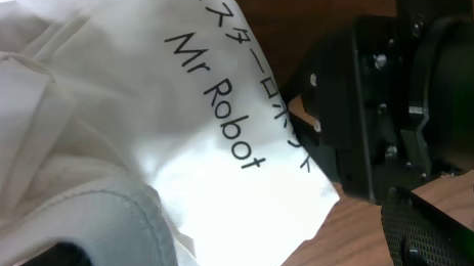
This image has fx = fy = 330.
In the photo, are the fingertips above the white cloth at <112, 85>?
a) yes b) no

b

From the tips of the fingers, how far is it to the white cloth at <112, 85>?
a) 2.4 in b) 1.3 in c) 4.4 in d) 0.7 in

c

